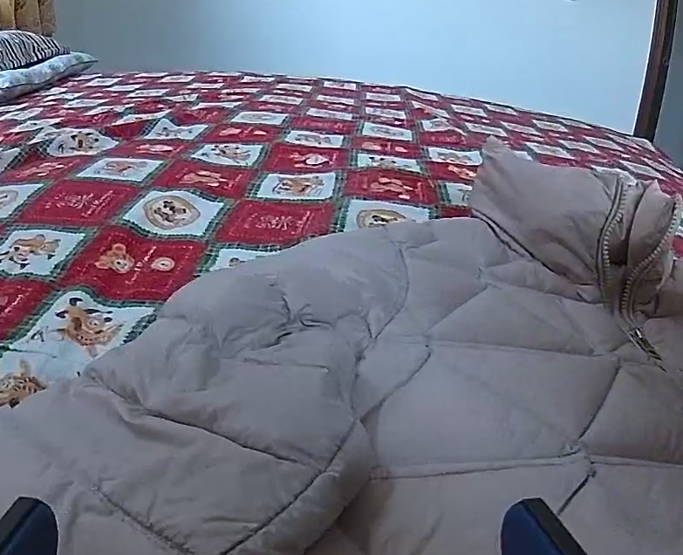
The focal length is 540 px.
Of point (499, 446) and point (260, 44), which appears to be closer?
point (499, 446)

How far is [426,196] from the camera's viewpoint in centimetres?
55.1

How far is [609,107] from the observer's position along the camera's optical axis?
2.15 meters

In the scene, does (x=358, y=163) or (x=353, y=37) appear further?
(x=353, y=37)

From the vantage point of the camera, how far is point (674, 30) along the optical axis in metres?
3.30

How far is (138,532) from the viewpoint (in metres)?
0.15

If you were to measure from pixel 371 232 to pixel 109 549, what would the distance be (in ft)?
0.94

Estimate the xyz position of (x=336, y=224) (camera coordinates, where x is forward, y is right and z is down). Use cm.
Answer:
(46.2, -0.4, -4.5)

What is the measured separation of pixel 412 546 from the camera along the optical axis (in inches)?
6.48

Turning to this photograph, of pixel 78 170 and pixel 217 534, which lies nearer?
pixel 217 534

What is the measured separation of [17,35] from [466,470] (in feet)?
4.94

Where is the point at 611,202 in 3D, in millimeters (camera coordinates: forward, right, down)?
(355, 197, -59)

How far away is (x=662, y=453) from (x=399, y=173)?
448 millimetres

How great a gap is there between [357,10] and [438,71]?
1.382 ft

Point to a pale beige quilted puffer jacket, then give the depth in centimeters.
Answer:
(490,444), 21.1 centimeters

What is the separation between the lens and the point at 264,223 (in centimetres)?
48.0

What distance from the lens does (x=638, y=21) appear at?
195.1 cm

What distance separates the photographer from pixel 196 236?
44.9cm
